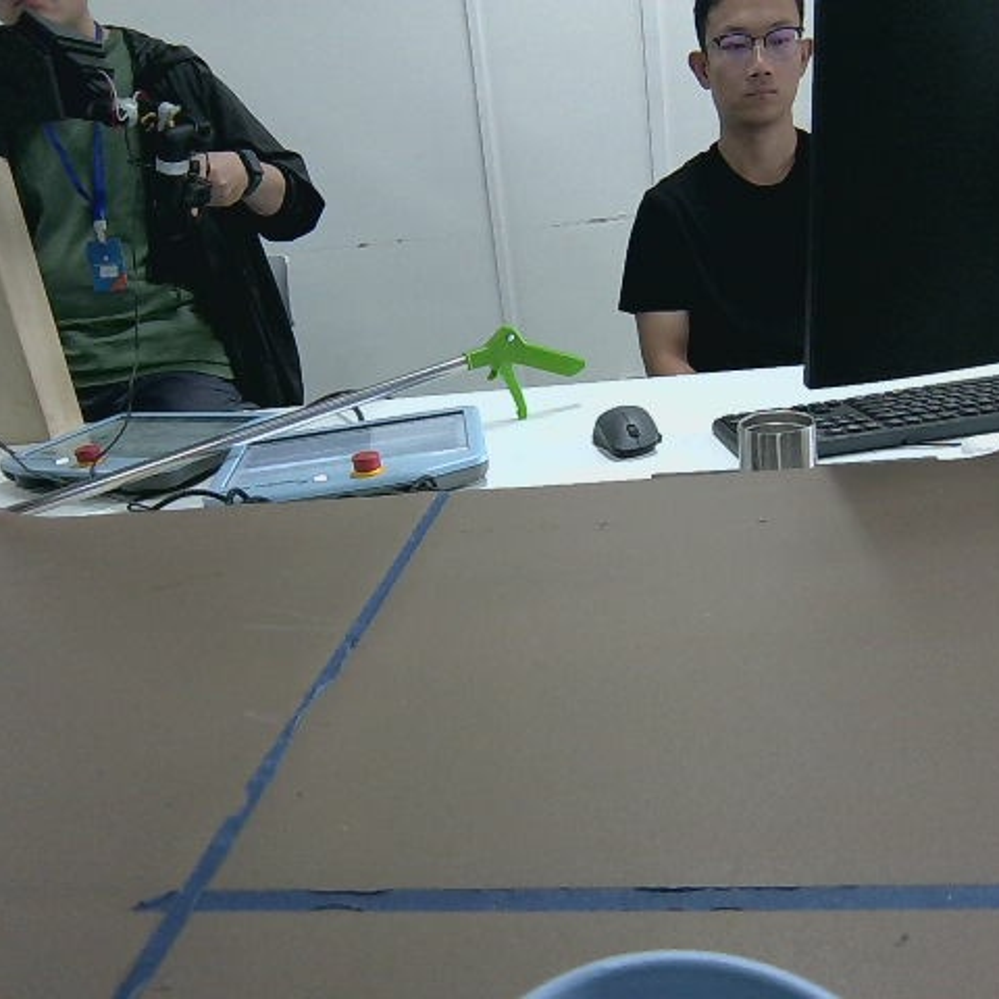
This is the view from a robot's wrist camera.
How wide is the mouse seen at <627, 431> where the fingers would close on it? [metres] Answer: 0.067 metres.
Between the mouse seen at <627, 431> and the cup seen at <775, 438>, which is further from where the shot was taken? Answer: The mouse.
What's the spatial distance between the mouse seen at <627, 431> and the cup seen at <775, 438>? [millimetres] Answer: 365 millimetres.
